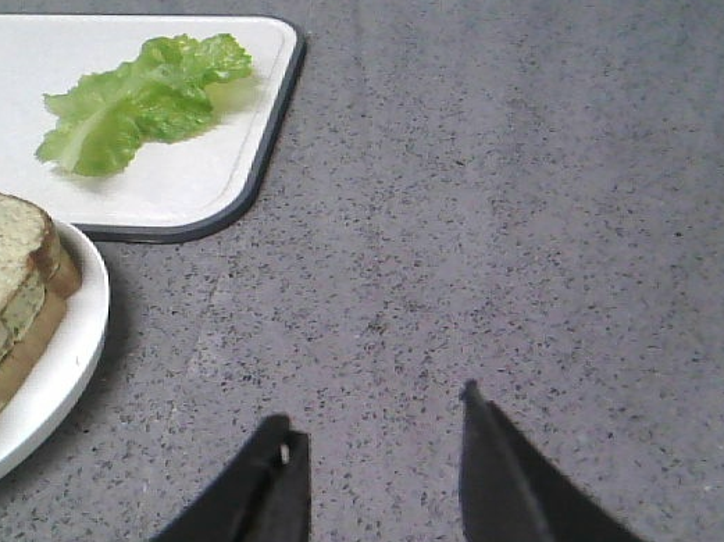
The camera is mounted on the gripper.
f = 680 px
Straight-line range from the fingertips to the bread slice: 25.3 cm.
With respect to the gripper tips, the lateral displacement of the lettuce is 14.1 cm to the left.
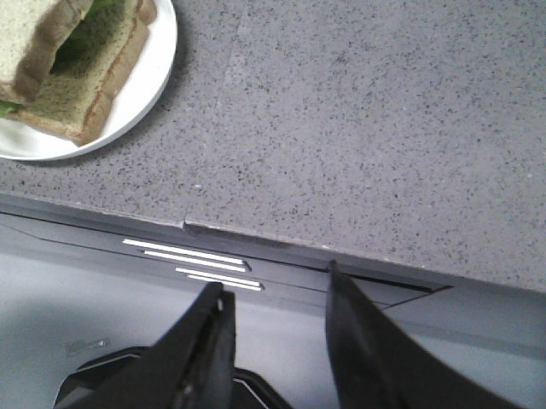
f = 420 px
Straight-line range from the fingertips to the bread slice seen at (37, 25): 24.0 cm.
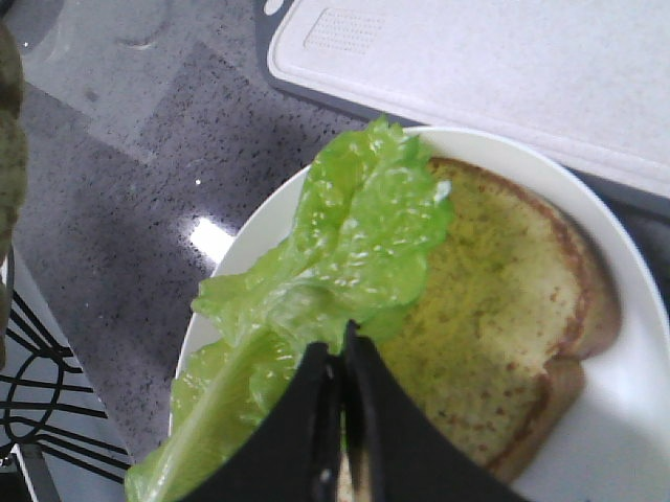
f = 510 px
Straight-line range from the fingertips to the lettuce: 5.7 cm.
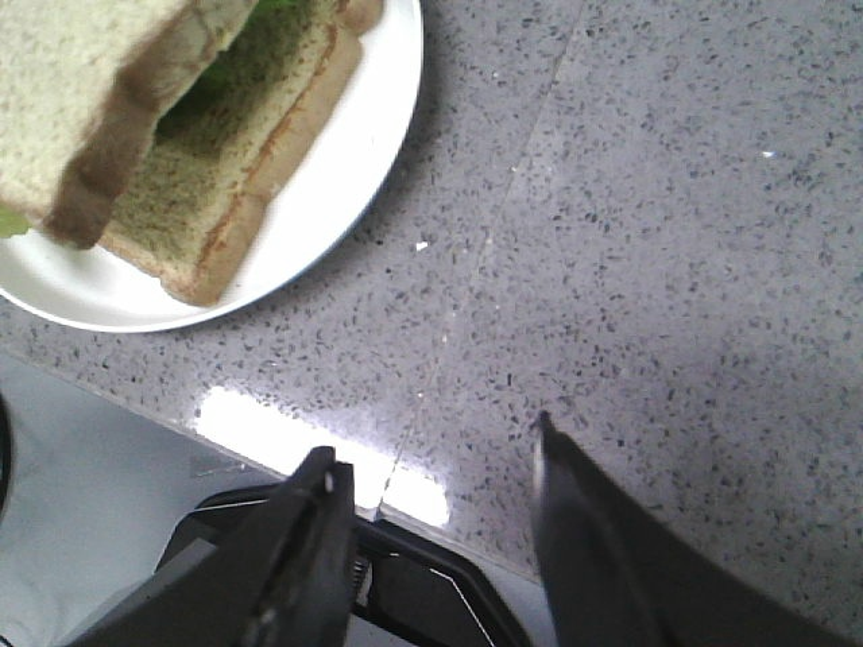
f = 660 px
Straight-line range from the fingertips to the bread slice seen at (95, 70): 14.1 cm.
